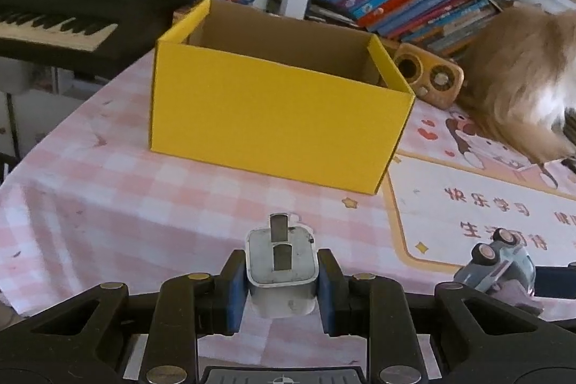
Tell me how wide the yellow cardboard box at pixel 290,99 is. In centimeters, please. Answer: Something like 23.4 cm.
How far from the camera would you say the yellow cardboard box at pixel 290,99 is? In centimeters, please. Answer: It's 34.8 cm away.
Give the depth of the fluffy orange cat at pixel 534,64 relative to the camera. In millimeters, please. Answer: About 614 mm from the camera.
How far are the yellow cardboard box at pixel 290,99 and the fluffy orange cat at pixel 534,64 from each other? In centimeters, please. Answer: I get 54.0 cm.
